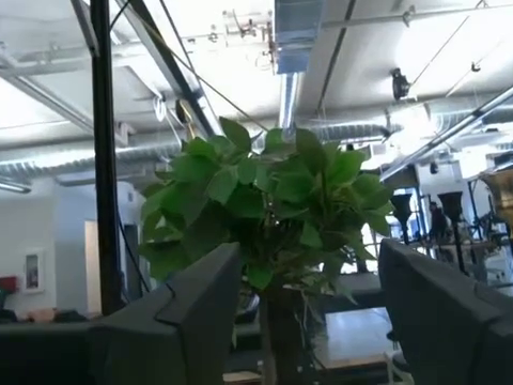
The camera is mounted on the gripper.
Given the gripper's current pointing direction, how far ahead of the fingertips is the gold holder @ (508, 182)? (in mm) Digits only.
125
If the gripper were to line up with the gold holder @ (508, 182), would it shift left or right?
right
would 300 millimeters of forward travel leave the gripper short of the potted plant
Nope
